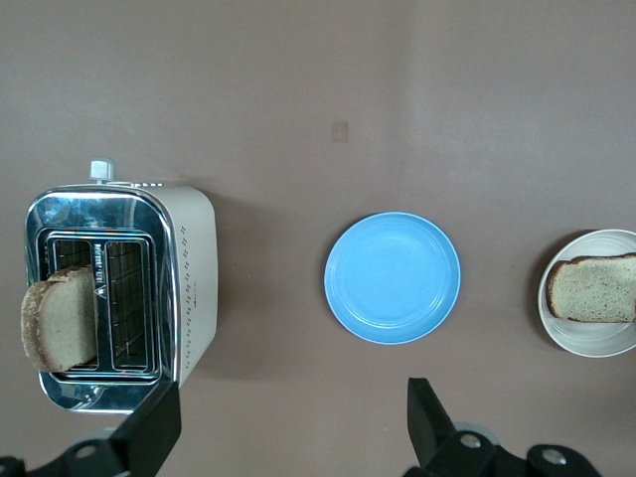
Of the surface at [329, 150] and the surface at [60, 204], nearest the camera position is the surface at [60, 204].
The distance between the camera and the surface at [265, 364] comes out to 0.601m.
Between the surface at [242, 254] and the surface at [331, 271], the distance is 0.134m.
